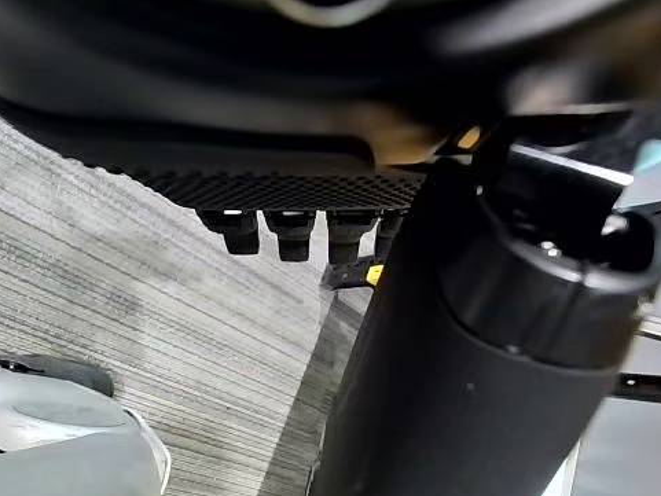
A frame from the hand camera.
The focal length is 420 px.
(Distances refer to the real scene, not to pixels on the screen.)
dist the spot at (616, 279) to the spot at (323, 379): 72.6 cm
camera-to-spot at (463, 421) distance: 7.3 cm
real distance the spot at (312, 357) to the spot at (469, 471): 67.2 cm
camera range to the spot at (469, 471): 7.8 cm
depth of the spot at (616, 279): 5.4 cm
depth reading for the spot at (318, 301): 74.8 cm
the spot at (312, 357) depth from viewpoint: 73.0 cm
